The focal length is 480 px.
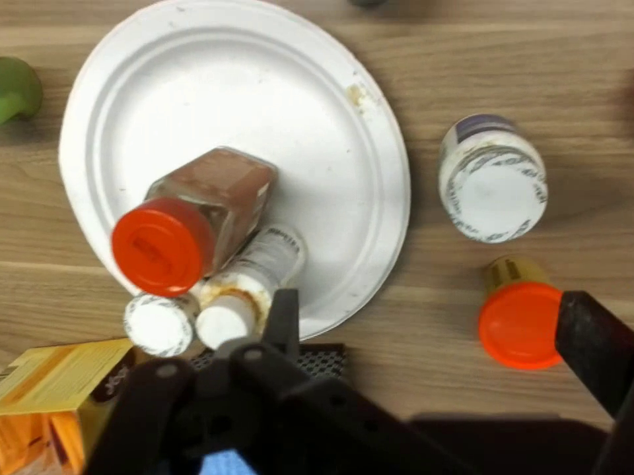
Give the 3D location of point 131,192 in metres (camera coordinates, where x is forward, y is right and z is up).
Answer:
(0.332, -0.124, 0.030)

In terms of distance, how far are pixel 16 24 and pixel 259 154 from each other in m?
0.168

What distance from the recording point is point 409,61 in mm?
262

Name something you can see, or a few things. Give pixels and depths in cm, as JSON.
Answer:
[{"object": "white plate", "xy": [337, 177], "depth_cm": 29.7}, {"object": "slim white bottle", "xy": [263, 263], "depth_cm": 26.7}, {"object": "orange-lidded cup", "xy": [520, 322], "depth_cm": 24.9}, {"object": "loose white bottle", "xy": [493, 181], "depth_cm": 19.5}]

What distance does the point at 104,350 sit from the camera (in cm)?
37.4

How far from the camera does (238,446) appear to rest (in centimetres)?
11.6

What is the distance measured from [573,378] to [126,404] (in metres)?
0.307

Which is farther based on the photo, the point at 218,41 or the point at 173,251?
the point at 218,41

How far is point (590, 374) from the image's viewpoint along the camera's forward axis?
5.31 inches

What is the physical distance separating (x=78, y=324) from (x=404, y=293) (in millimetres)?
261

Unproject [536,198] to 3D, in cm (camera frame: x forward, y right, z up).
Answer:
(19.4, 8.9, 1.6)

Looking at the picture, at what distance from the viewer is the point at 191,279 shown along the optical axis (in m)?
0.220

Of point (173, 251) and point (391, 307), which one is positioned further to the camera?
point (391, 307)

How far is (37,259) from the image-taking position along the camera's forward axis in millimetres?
377

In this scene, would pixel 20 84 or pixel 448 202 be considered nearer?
pixel 448 202

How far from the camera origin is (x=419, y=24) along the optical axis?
0.255 meters

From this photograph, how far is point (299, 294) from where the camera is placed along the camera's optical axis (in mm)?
320

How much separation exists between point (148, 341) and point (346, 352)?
140 mm
